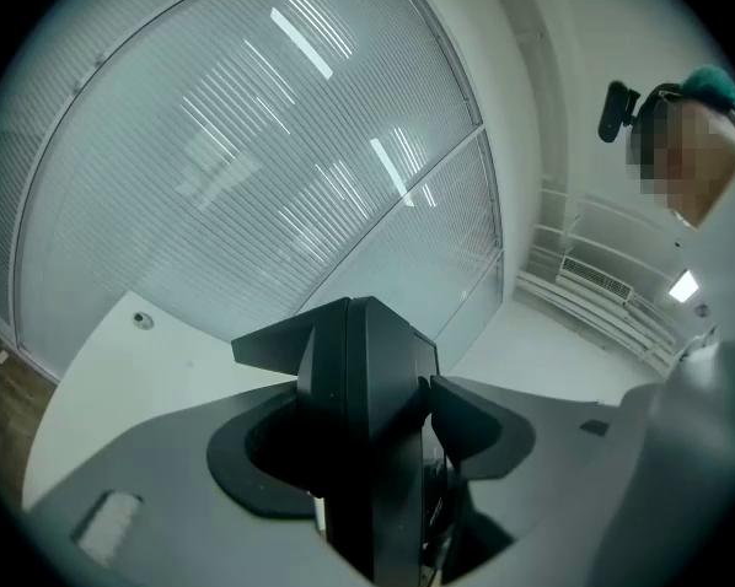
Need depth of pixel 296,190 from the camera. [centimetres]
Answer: Depth: 52.2 cm.
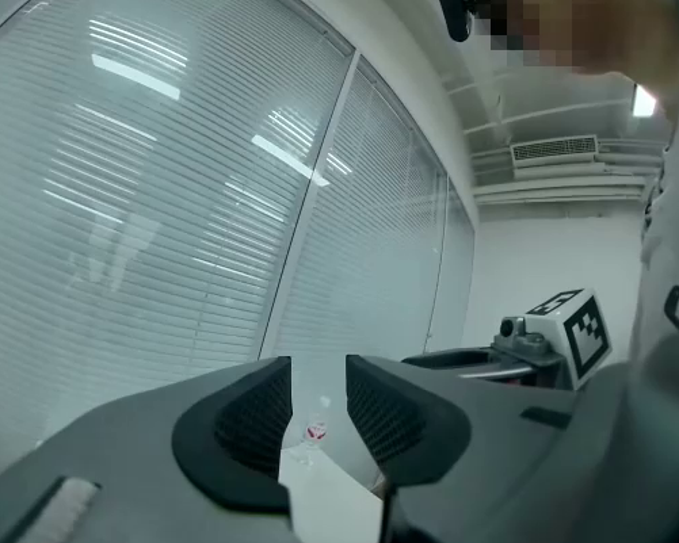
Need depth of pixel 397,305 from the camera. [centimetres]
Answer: Depth: 98.7 cm.
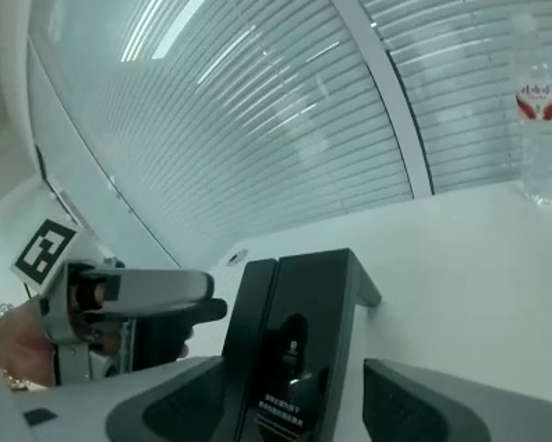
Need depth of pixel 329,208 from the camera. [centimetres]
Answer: Depth: 49.3 cm.
